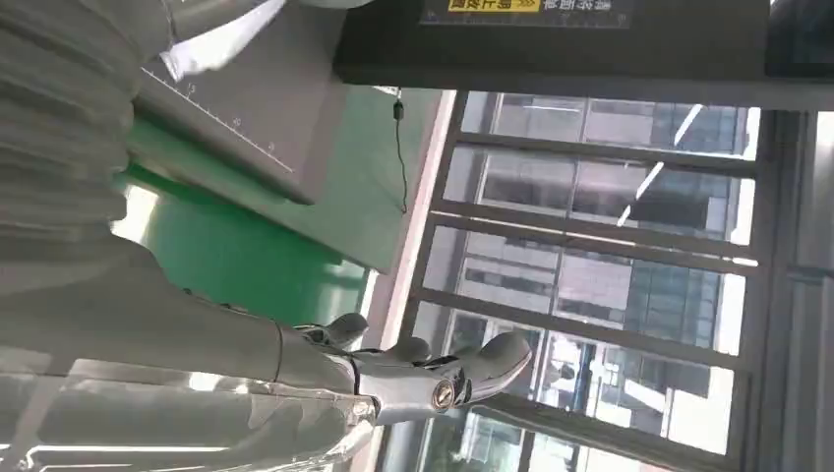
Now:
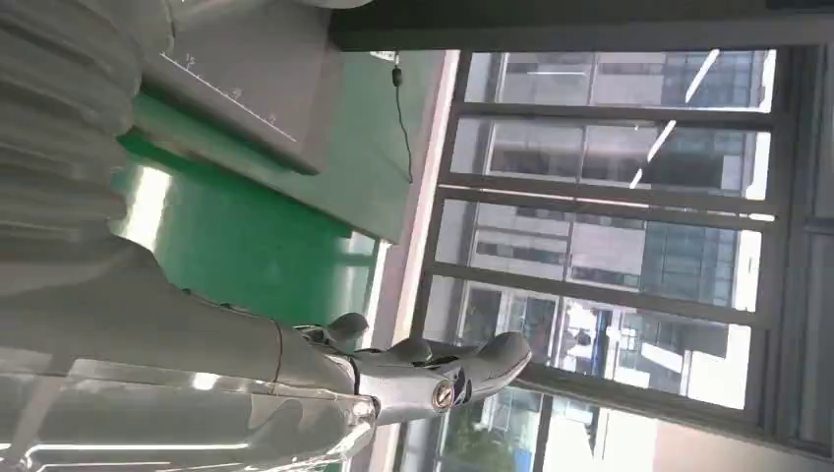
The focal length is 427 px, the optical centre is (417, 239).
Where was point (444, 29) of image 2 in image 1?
[448, 69]
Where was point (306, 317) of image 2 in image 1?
hidden
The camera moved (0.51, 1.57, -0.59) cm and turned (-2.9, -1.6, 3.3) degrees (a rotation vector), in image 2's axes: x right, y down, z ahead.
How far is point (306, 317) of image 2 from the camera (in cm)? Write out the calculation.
In image 1: hidden, so can't triangulate
Depth by eye ≈ 57.6 cm
